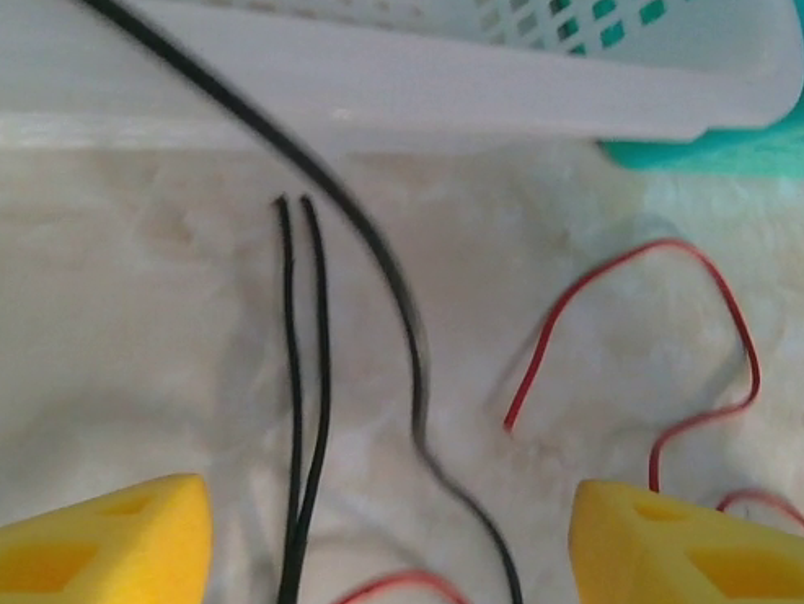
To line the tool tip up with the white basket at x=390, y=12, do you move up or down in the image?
up
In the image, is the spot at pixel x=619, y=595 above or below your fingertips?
below
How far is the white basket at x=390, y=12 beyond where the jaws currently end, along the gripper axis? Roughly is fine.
roughly 19 centimetres
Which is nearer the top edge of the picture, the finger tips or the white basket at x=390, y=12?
the white basket at x=390, y=12
